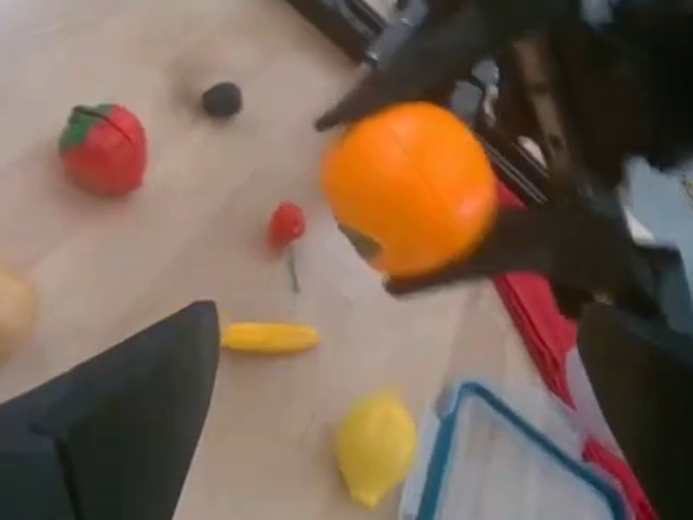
Operator: Estimate how much forward motion is left before the fingertips come level with the orange toy fruit @ [410, 192]. (Unit: centimetres)
Robot: 5.2 cm
Operator: is it lined up with the orange toy fruit @ [410, 192] within 3.7 cm or not
True or false?
Robot: True
